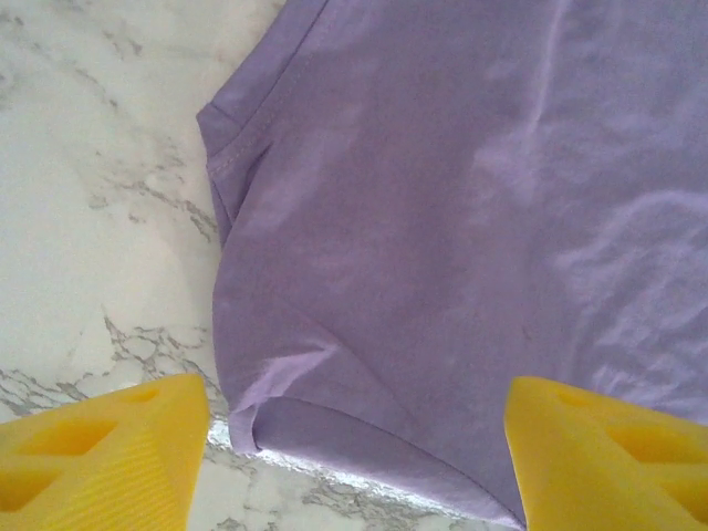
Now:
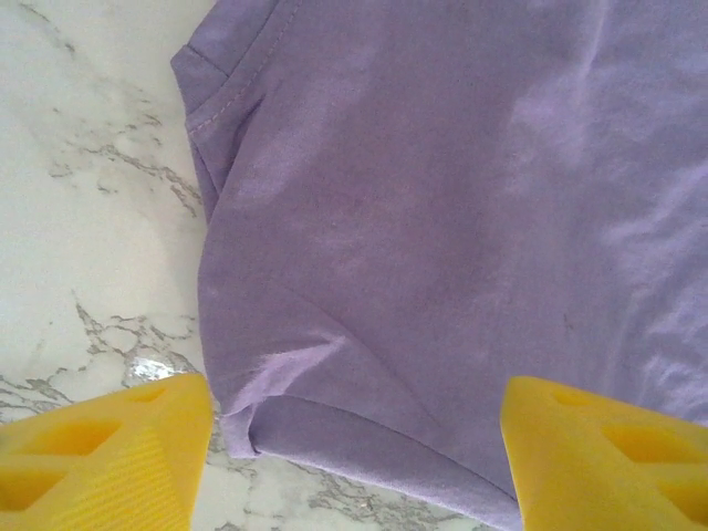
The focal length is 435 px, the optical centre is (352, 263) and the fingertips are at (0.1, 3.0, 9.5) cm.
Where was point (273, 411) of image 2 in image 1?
[274, 411]
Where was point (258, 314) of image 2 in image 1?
[263, 324]
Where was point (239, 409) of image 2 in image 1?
[244, 407]
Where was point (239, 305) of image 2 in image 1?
[247, 316]
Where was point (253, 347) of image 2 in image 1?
[258, 353]
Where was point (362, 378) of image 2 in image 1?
[350, 381]
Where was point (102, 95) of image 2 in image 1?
[137, 142]
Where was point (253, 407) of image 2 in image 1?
[256, 406]
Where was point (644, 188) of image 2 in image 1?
[586, 222]
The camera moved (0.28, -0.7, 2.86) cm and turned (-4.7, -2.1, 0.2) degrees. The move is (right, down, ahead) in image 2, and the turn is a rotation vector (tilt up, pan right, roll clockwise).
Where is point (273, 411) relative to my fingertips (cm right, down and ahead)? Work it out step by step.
In image 1: (274, 411)
Lens distortion: small
Corrected for the turn = (274, 411) rotated by (4.7, 2.1, -0.2) degrees = (292, 372)
Disparity in y = 372 − 411 = -39 px
Pixels from centre = 372 − 263 = 109 px
Depth = (focal length × move down − pixels from centre × move ahead) ÷ disparity = (435 × (-0.7) − 109 × 2.86) ÷ (-39) = (-304.5 − 311.74) ÷ (-39) = -616.24 ÷ (-39) = 15.8 cm
Right of the camera = (x − centre x) × depth ÷ focal length = (273 − 352) × 15.8 ÷ 435 = -2.9 cm
Down from the camera = (y − centre y) × depth ÷ focal length = (411 − 263) × 15.8 ÷ 435 = 5.4 cm
From the fingertips = (right, down, depth) − fingertips = (-2.9, 5.4, 15.8) − (0.1, 3.0, 9.5) = (-3.0, 2.4, 6.3) cm
Between the fingers? no
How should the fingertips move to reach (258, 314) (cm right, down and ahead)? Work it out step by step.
In image 1: (263, 324)
Lens distortion: small
Corrected for the turn = (263, 324) rotated by (4.7, 2.1, -0.2) degrees = (280, 288)
Disparity in y = 288 − 314 = -26 px
Pixels from centre = 288 − 263 = 25 px
Depth = (focal length × move down − pixels from centre × move ahead) ÷ disparity = (435 × (-0.7) − 25 × 2.86) ÷ (-26) = (-304.5 − 71.5) ÷ (-26) = -376 ÷ (-26) = 14.5 cm
Right of the camera = (x − centre x) × depth ÷ focal length = (258 − 352) × 14.5 ÷ 435 = -3.1 cm
Down from the camera = (y − centre y) × depth ÷ focal length = (314 − 263) × 14.5 ÷ 435 = 1.7 cm
From the fingertips = (right, down, depth) − fingertips = (-3.1, 1.7, 14.5) − (0.1, 3.0, 9.5) = (-3.2, -1.3, 5.0) cm
Between the fingers? no
